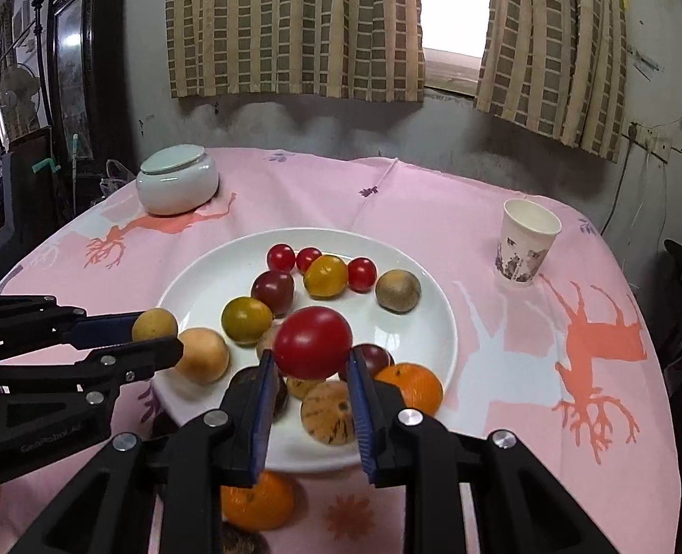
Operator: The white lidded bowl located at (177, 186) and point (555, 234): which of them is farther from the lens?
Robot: Looks like the white lidded bowl located at (177, 186).
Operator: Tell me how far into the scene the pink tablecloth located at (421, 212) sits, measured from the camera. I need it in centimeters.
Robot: The pink tablecloth located at (421, 212) sits about 42.8cm away.
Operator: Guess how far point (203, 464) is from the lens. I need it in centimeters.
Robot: It's roughly 5.8cm from the lens.
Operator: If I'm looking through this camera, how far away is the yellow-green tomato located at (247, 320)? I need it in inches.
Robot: About 9.3in from the camera.
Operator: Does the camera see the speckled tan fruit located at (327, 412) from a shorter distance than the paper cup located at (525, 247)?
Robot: Yes.
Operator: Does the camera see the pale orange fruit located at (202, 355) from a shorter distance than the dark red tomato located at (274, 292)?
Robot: Yes.
